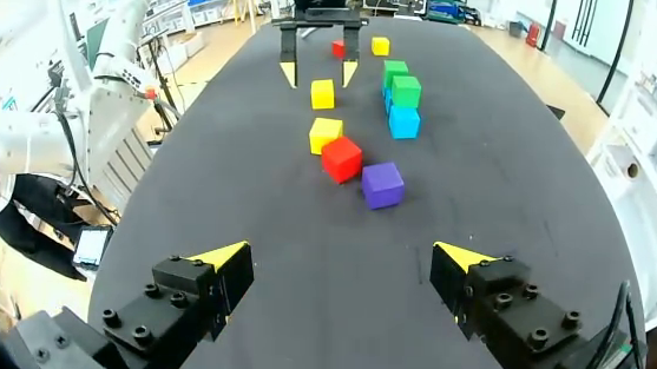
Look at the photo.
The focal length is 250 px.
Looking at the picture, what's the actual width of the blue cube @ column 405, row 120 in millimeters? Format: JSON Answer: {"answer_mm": 37}
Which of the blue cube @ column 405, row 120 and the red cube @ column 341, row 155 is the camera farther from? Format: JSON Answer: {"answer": "blue cube"}
